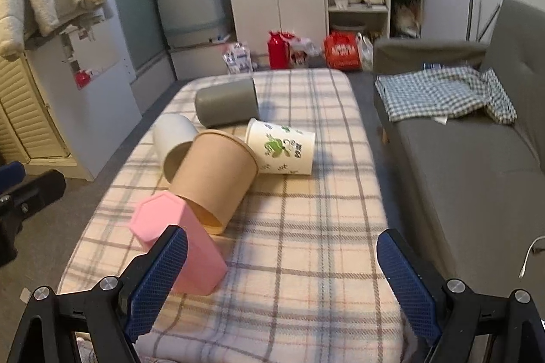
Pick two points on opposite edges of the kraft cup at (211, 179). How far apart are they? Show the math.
Physical size ≈ 7.6 cm
Edges: (182, 162), (243, 197)
Apparent size = sqrt((243 - 182)^2 + (197 - 162)^2) = 70 px
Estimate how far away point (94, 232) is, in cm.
28.8
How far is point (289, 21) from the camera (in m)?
1.786
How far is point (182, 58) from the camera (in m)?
1.947
